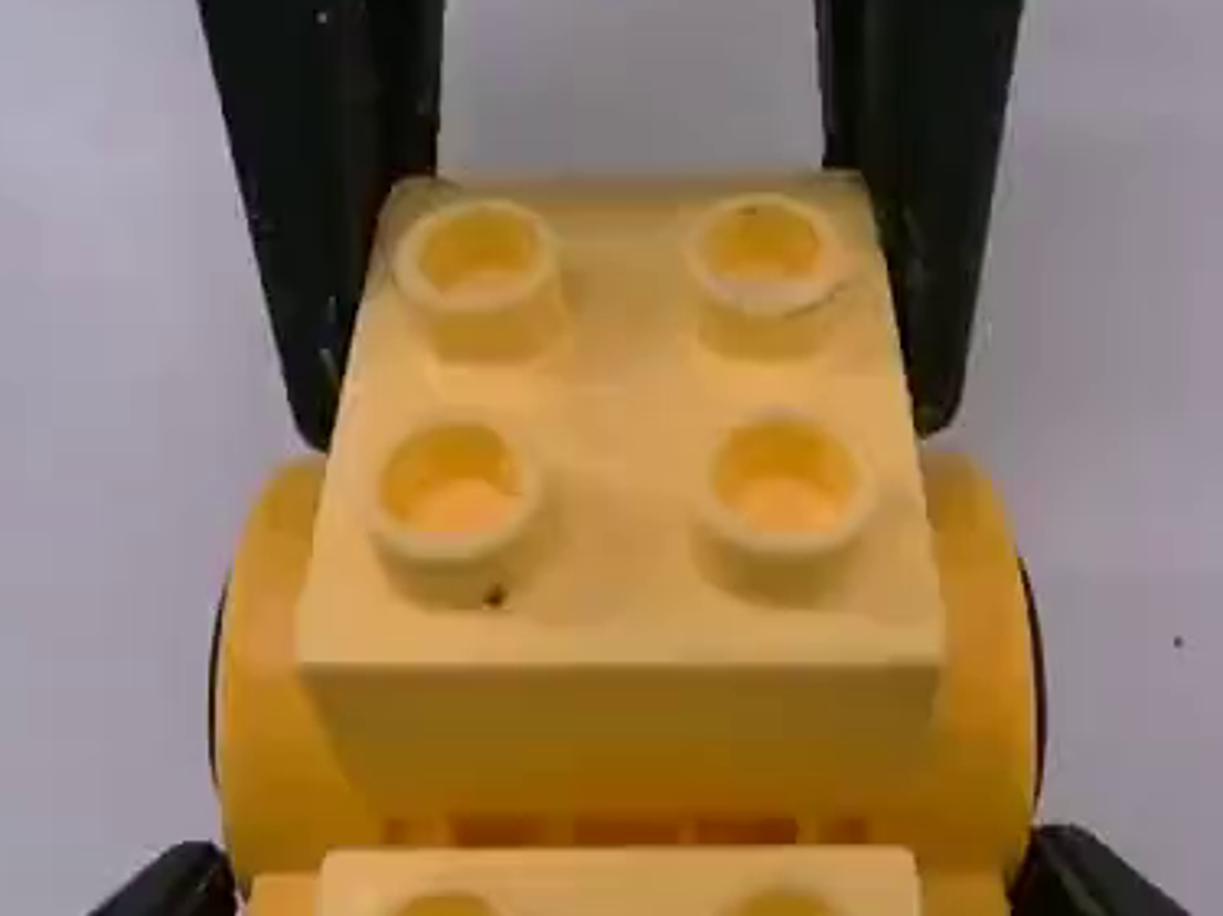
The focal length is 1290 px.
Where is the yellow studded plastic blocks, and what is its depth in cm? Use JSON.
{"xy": [618, 588], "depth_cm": 6.8}
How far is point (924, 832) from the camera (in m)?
0.082
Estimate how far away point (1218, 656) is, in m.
0.120
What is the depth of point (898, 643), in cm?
6.6
